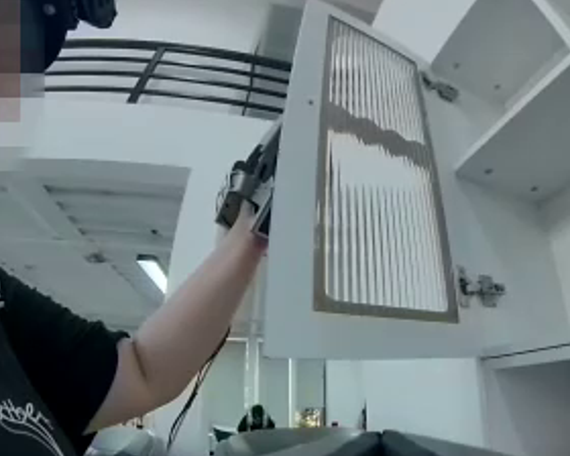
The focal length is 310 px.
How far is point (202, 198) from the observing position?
1749 millimetres

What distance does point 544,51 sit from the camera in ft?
1.61

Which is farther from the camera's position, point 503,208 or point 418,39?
point 418,39

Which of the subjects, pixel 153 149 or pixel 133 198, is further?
pixel 133 198

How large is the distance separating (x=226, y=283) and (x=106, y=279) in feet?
13.93

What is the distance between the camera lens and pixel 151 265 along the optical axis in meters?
3.10

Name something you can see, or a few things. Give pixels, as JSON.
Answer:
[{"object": "door", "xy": [367, 174]}]

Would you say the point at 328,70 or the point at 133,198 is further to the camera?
the point at 133,198

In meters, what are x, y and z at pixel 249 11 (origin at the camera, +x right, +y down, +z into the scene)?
(-0.499, -2.355, 3.207)

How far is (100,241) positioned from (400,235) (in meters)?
3.50

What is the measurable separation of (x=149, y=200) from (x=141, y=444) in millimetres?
2231

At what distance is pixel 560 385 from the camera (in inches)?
11.71

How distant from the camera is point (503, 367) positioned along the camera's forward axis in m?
0.29

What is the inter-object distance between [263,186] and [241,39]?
320.7 centimetres

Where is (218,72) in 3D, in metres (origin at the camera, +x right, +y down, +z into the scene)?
(-0.577, -1.266, 2.535)

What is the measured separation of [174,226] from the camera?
3.01m

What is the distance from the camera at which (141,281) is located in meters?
3.99

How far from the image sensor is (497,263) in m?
0.40
